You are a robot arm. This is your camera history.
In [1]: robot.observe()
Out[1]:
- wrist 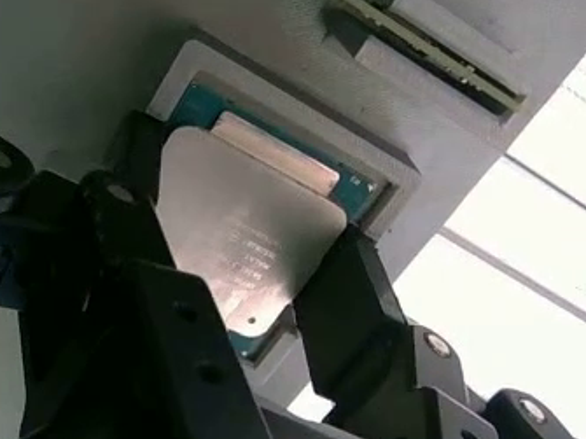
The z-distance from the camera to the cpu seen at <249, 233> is 14 centimetres.
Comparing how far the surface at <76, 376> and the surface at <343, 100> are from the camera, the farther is the surface at <343, 100>.
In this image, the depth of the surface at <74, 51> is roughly 14 centimetres.
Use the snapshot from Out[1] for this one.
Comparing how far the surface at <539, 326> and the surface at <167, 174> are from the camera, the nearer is the surface at <167, 174>.
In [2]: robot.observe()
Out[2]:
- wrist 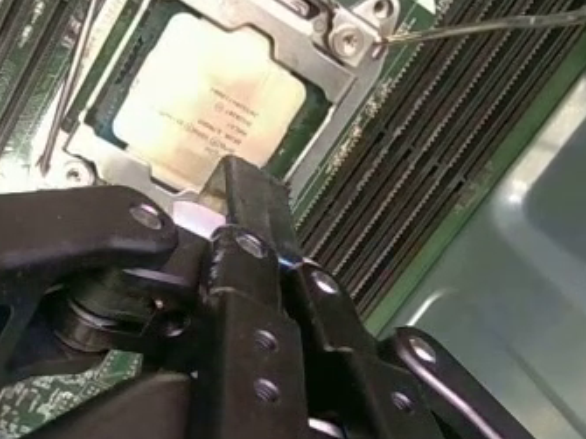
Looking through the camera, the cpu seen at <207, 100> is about 19 centimetres away.
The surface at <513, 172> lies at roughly 23 centimetres from the camera.
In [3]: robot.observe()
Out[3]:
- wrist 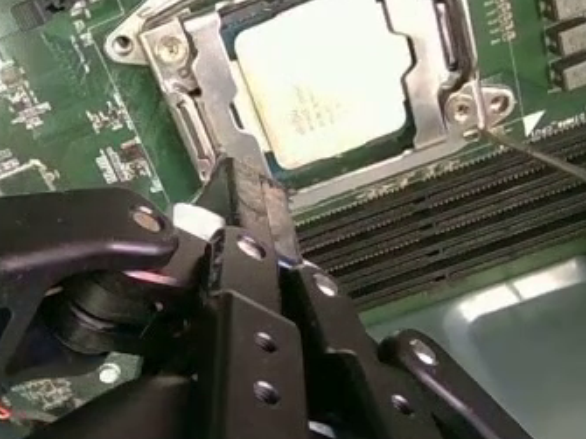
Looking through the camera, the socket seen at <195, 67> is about 19 centimetres away.
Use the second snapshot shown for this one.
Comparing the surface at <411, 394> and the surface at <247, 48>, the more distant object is the surface at <247, 48>.
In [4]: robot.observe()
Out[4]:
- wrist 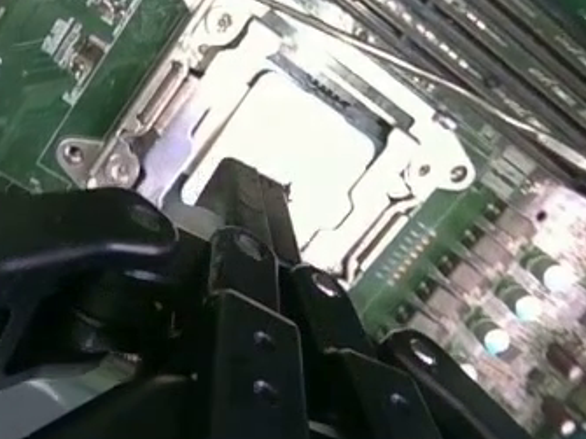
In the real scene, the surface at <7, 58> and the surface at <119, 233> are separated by 9 centimetres, point to point.
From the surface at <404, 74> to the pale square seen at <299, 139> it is 3 centimetres.
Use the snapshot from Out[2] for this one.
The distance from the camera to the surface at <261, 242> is 13 centimetres.
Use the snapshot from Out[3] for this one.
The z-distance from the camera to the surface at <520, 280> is 25 centimetres.
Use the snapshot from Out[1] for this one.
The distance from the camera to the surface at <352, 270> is 14 centimetres.
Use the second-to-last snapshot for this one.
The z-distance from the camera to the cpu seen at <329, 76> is 19 centimetres.
